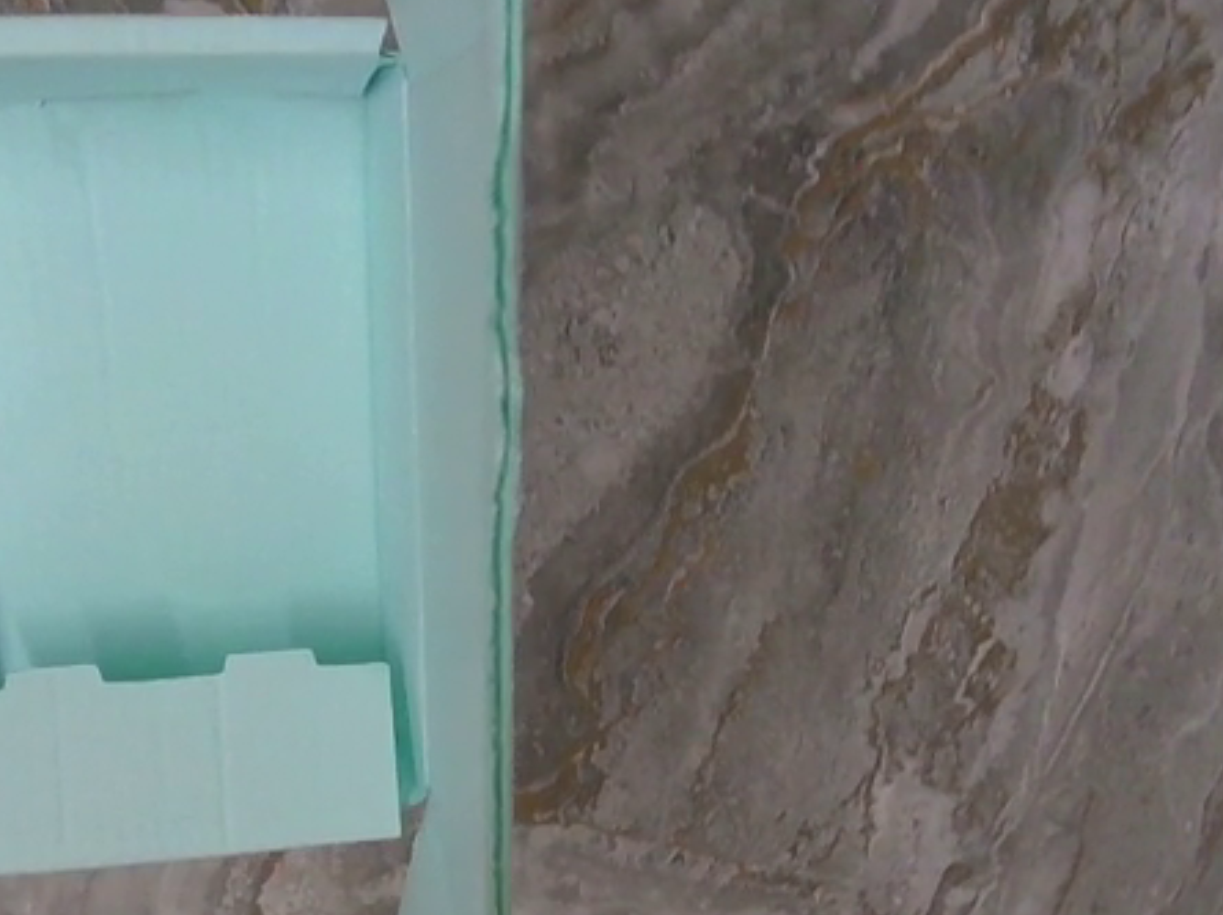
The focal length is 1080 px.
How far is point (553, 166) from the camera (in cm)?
24.4
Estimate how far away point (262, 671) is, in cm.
23.2
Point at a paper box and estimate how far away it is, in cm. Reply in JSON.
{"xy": [141, 300], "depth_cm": 22.8}
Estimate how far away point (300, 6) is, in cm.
22.3
